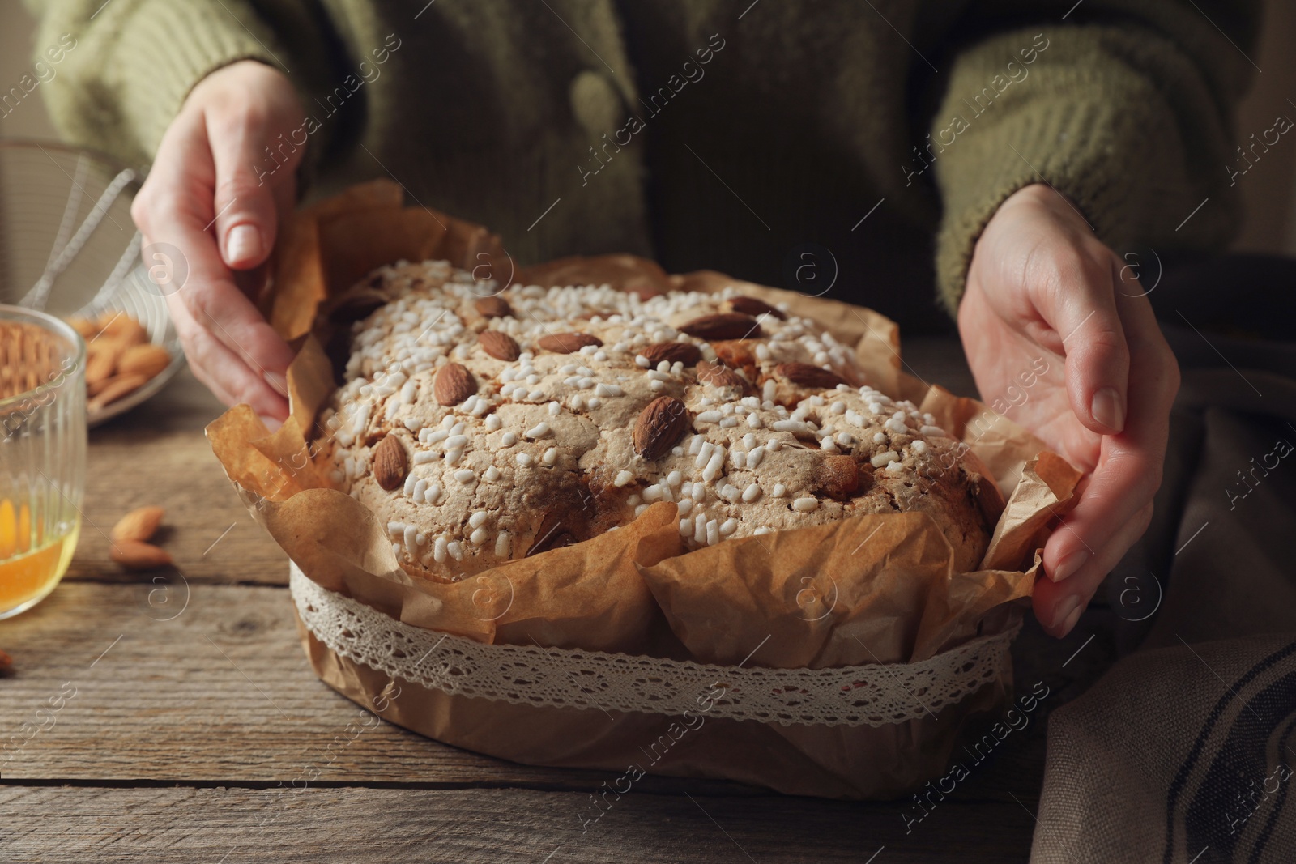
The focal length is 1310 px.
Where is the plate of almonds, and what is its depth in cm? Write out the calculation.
Location: (126, 350)
Edge pixels: (108, 419), (146, 278)
Apparent size = √((146 - 108)² + (419 - 278)²) = 146 px
Actual size ≈ 7.5 cm
Distance from the camera = focal length × actual size / apparent size = 1310 × 7.5 / 146 = 67.3 cm
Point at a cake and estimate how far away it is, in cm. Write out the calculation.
Location: (615, 423)
Edge pixels: (334, 397), (962, 453)
Apparent size = √((962 - 334)² + (453 - 397)²) = 630 px
Actual size ≈ 22.6 cm
Distance from the camera = focal length × actual size / apparent size = 1310 × 22.6 / 630 = 47.0 cm
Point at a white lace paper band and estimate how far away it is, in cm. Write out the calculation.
Location: (647, 674)
Edge pixels: (304, 622), (995, 679)
Apparent size = √((995 - 304)² + (679 - 622)²) = 693 px
Actual size ≈ 23.3 cm
Distance from the camera = focal length × actual size / apparent size = 1310 × 23.3 / 693 = 44.0 cm
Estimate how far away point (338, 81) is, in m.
0.700
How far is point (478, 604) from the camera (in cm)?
41.7
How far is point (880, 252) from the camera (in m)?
0.758
